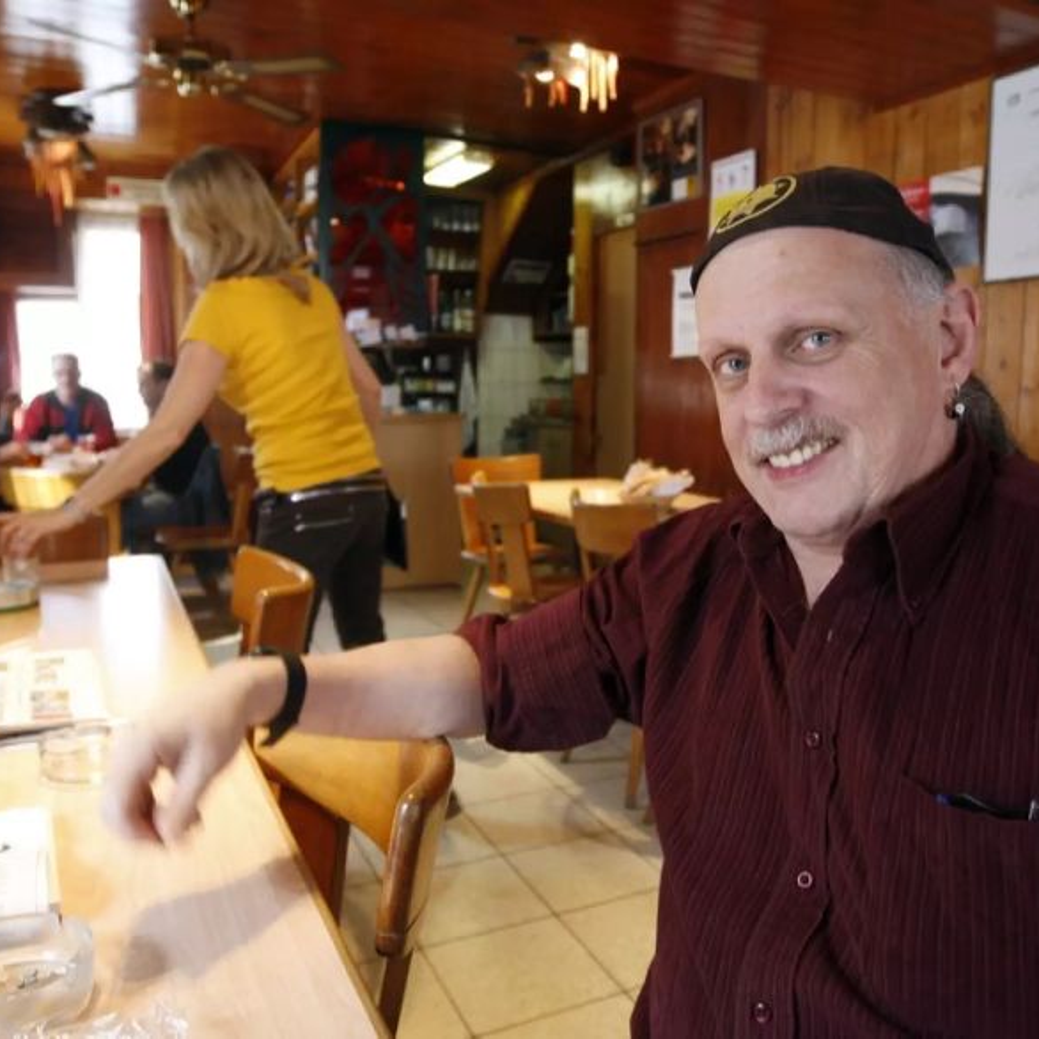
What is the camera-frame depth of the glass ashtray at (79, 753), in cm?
108.7
